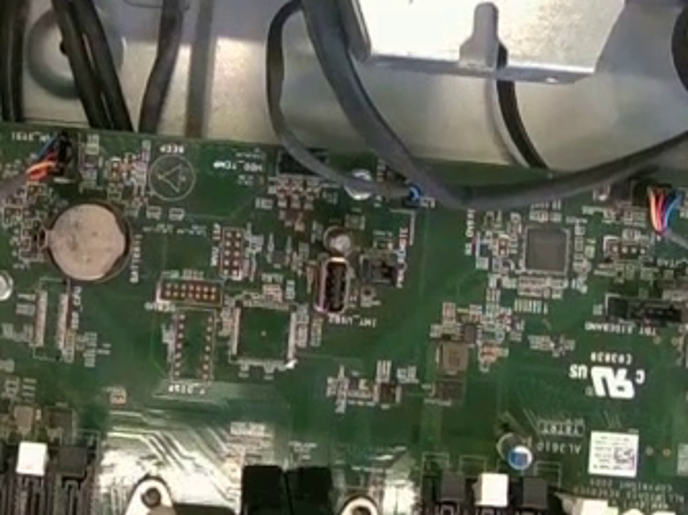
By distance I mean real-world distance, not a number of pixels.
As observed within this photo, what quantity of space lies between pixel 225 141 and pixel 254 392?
0.068 m

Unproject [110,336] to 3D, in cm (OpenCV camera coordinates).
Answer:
(-6.3, 2.1, 21.6)

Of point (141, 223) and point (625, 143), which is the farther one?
point (625, 143)

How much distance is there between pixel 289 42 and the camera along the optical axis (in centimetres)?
23.1

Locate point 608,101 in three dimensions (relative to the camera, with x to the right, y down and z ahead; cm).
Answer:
(7.6, -4.5, 24.3)

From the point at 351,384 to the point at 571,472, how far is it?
6.4cm

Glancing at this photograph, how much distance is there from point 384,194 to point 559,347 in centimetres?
6.2

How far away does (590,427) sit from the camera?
0.764 feet

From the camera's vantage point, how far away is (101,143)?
0.699 ft

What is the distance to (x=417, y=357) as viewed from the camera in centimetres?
22.6

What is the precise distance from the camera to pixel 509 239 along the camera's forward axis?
0.748 ft

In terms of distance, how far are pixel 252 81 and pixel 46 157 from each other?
0.215 feet

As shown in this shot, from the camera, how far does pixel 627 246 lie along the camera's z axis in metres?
0.232

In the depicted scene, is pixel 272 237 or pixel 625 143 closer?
pixel 272 237

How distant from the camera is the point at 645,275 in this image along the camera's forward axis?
23.3cm

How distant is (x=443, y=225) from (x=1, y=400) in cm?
12.8

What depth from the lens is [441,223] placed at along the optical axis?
0.740ft

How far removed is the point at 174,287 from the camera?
0.217 m

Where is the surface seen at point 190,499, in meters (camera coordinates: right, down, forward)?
(-0.041, 0.064, 0.220)

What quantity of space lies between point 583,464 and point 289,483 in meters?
0.112

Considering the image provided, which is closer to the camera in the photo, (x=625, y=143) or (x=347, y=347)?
(x=347, y=347)
